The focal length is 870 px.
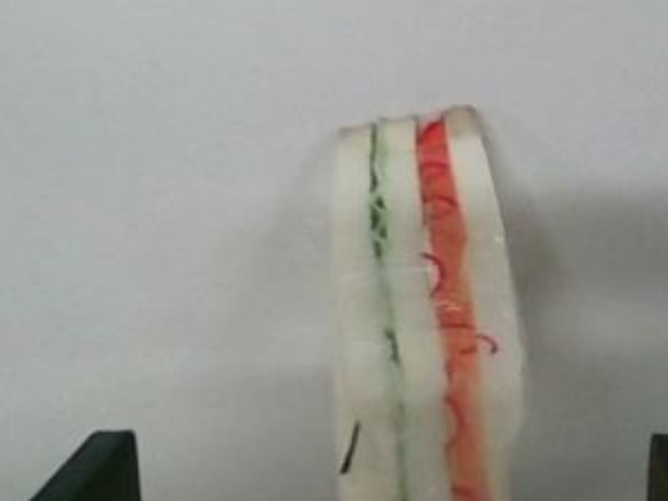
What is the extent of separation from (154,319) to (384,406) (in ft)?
0.351

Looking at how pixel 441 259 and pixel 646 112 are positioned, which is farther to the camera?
pixel 646 112

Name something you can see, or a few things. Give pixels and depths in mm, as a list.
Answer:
- tray [81, 67]: 292 mm

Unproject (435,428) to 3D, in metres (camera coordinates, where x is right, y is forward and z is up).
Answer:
(0.027, 0.226, -0.045)

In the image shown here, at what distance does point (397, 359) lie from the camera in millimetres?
240

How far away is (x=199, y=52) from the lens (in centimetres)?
28.8

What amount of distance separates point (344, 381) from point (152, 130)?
0.108 meters

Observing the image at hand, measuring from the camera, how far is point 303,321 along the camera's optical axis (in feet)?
1.002

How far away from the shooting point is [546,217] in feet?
0.952

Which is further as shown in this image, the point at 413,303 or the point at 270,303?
the point at 270,303

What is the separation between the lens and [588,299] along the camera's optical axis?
0.296m

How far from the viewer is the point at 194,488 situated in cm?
32.2

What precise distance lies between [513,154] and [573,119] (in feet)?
0.078

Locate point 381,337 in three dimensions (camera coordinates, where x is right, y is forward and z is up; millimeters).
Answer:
(14, 245, -24)

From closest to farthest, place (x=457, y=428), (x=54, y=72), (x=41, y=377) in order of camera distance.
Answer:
(x=457, y=428) → (x=54, y=72) → (x=41, y=377)

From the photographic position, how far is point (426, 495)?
21.7 centimetres

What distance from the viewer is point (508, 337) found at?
239 mm

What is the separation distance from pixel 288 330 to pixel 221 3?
4.42 inches
